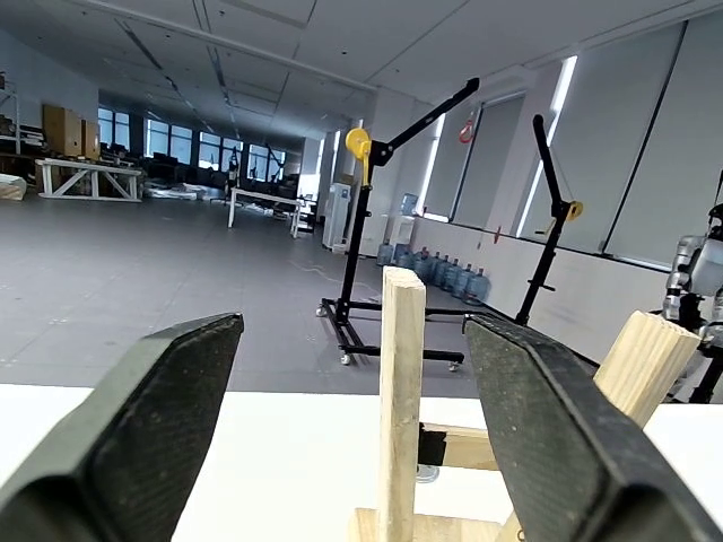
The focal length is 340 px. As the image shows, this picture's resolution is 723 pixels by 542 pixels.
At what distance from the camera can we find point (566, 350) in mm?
69

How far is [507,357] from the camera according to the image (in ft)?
0.24

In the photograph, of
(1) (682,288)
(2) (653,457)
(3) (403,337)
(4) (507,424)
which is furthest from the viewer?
(1) (682,288)

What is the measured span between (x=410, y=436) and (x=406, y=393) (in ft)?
0.06

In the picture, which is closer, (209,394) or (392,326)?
(209,394)

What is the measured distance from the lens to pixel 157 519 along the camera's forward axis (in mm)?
60

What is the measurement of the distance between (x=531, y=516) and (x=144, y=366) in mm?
77

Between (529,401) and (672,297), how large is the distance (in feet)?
6.80

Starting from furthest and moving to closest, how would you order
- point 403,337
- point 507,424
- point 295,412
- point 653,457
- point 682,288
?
point 682,288 → point 295,412 → point 403,337 → point 507,424 → point 653,457

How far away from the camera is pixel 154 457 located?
0.06m

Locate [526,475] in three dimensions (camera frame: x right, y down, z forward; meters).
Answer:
(0.032, 0.035, 0.067)

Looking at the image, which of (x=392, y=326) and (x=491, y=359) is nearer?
(x=491, y=359)

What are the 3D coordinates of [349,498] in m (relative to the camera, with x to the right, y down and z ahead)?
(-0.011, 0.195, 0.331)

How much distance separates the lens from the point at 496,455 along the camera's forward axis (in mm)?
80

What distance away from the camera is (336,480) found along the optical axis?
13.69 inches

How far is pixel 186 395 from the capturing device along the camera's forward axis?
0.07 m

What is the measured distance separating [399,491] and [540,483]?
0.300ft

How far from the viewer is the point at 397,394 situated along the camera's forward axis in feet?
0.40

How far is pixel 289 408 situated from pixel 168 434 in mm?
401

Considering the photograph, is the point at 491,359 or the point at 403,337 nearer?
the point at 491,359

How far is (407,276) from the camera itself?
0.428 feet

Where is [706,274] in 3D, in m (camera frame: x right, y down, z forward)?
(1.527, -0.093, 1.507)
